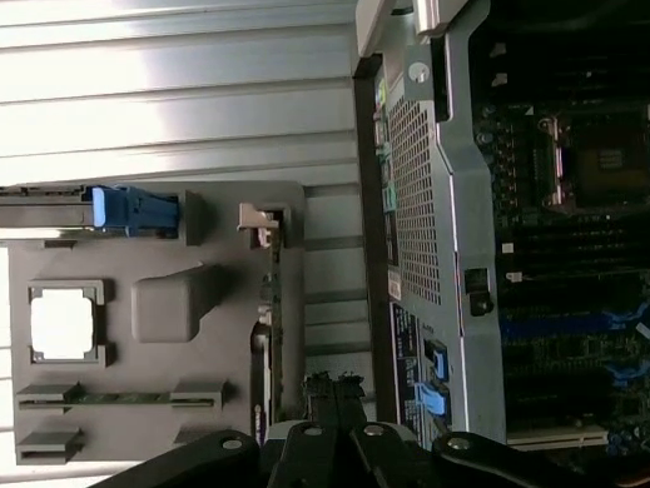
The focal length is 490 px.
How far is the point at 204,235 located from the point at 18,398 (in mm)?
172

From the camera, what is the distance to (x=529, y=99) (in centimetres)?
35.5

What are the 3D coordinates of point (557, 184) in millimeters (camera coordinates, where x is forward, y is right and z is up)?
(356, 165, 42)

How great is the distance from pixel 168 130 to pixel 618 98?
326 millimetres

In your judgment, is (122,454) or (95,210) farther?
(122,454)

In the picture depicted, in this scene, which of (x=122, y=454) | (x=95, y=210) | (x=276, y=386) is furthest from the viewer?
(x=122, y=454)

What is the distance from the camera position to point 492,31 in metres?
0.343

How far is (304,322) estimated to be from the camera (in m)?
0.369

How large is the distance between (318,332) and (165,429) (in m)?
0.135

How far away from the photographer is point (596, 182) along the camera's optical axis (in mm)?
358

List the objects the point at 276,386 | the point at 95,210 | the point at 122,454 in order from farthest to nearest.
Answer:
the point at 122,454 > the point at 276,386 > the point at 95,210

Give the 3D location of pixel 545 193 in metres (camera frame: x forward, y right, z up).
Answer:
(0.357, 0.157, 0.036)

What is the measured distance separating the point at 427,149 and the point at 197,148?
0.197 metres

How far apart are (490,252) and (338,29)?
0.236m

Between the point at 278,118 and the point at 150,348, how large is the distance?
19.6 centimetres

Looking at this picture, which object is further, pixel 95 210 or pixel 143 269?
pixel 143 269

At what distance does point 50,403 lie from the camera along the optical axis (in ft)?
1.083

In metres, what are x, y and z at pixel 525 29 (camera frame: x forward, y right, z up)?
(0.348, 0.139, 0.150)

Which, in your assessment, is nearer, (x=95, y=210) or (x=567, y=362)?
(x=95, y=210)

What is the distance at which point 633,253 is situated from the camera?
0.362 meters

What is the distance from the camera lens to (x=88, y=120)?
14.20 inches

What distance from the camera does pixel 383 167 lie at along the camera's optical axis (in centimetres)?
34.4

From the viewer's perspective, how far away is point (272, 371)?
0.291 meters
